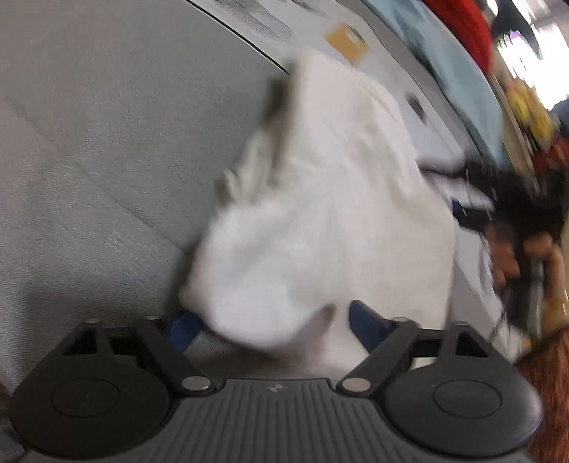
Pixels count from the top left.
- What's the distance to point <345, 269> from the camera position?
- around 16.2 centimeters
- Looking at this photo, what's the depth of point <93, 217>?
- around 12.7 centimeters
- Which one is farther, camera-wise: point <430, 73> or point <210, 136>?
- point <430, 73>
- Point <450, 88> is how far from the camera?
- around 54.7 centimeters
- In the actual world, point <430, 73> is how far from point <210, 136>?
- around 65.7 centimeters
